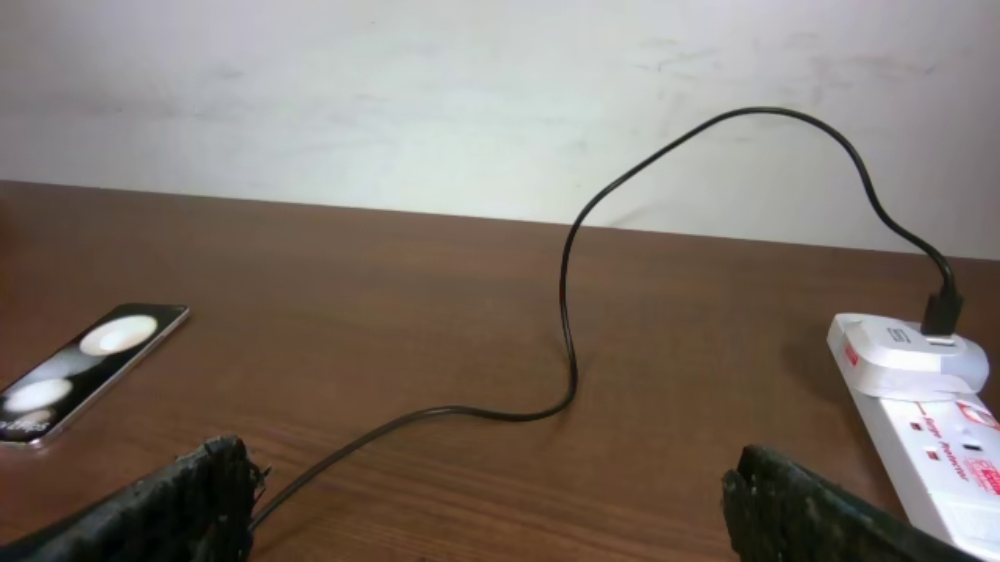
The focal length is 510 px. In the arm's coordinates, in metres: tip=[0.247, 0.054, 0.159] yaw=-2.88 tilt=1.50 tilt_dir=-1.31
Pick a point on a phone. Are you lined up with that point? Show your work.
Phone: pixel (50, 395)
Going straight down, the gripper lands: below the image
Error right in the image: about -0.328 m
Error up in the image: about 0.211 m
Image right, in the arm's axes = (cos(yaw), sin(yaw)) = (cos(-2.88), sin(-2.88)) = (-0.966, -0.259)
Image up, in the arm's axes = (-sin(yaw), cos(yaw)) = (0.259, -0.966)
Move = error right * image right + error up * image up = -0.328 * (-0.966, -0.259) + 0.211 * (0.259, -0.966) = (0.371, -0.119) m
Target = tip + move = (0.247, 0.054) + (0.371, -0.119) = (0.618, -0.065) m
Distance to move = sqrt(0.371^2 + (-0.119)^2) = 0.390 m
Lined up (within 0.02 m)? 0.390 >= 0.02, so no
